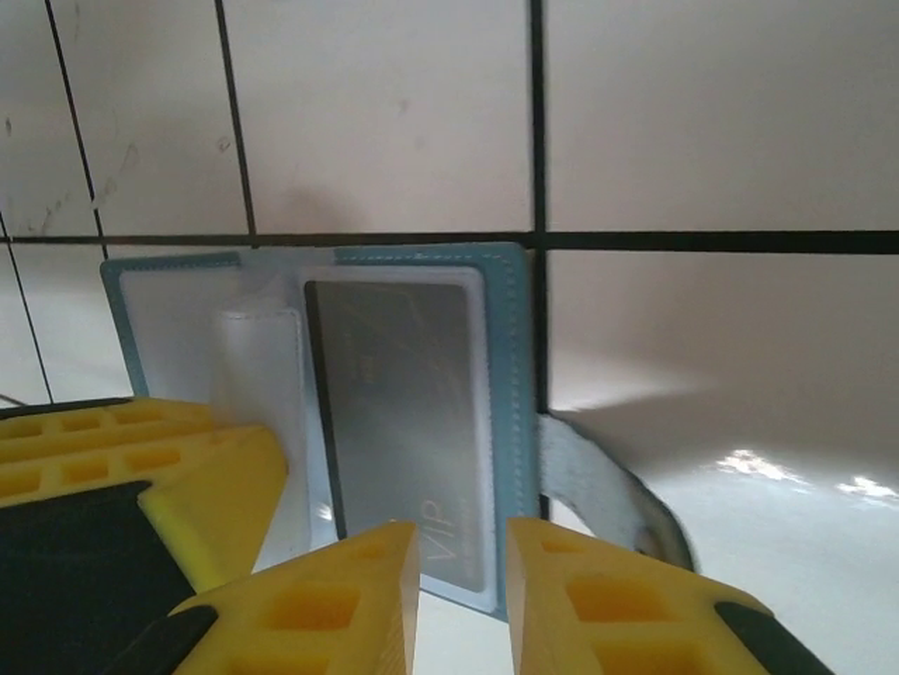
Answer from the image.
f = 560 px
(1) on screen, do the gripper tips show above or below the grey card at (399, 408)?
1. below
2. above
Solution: 1. below
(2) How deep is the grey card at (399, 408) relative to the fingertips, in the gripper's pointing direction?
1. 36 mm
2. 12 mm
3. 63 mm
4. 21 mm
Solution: 3. 63 mm
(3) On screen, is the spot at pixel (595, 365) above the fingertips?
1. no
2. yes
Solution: 2. yes
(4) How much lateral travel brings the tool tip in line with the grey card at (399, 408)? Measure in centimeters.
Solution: 1.6 cm left
